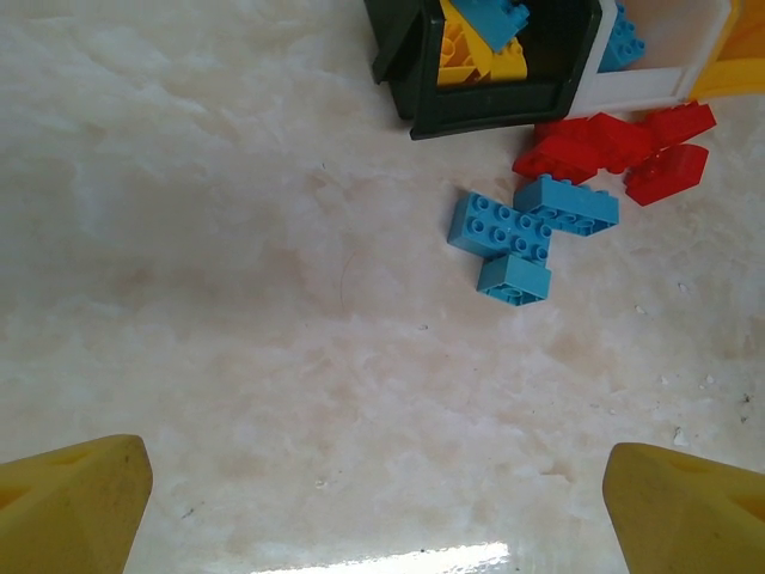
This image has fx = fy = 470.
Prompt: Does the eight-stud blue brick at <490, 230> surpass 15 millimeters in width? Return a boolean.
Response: true

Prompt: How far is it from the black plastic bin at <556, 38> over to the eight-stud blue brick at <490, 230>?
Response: 134 millimeters

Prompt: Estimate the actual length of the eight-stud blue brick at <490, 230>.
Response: 66 millimeters

